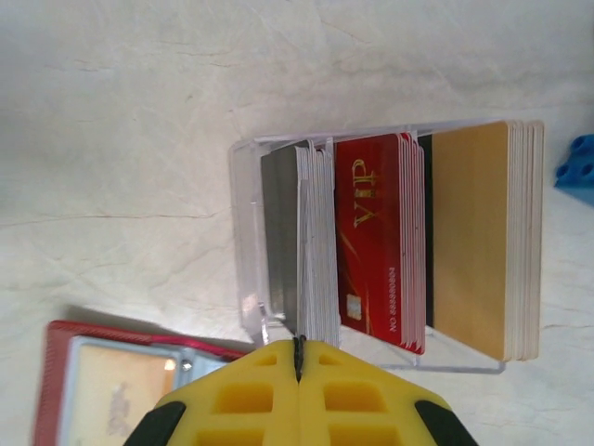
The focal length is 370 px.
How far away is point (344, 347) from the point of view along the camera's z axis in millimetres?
214

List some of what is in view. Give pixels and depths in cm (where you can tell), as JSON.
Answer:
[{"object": "clear rack", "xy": [243, 280]}, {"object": "credit cards", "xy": [380, 242], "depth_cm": 14.8}]

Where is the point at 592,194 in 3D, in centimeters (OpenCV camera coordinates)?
(15.2, -1.5, 18.3)

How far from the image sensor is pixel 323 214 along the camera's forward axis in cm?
14.9

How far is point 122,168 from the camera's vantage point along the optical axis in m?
0.20

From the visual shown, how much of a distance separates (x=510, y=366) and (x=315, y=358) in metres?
0.19

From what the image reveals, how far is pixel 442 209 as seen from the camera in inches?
5.66

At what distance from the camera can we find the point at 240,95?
0.649 feet

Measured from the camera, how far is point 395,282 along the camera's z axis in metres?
0.15

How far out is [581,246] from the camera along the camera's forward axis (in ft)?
0.68

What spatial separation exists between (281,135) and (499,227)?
0.12 m

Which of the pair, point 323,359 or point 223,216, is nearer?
point 323,359

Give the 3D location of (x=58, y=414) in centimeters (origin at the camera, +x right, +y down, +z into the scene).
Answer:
(-13.8, 11.2, 21.3)

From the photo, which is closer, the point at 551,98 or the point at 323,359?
the point at 323,359

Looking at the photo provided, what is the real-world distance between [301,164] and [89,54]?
14.3 centimetres

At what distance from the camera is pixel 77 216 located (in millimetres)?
207

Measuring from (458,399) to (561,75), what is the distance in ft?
0.63
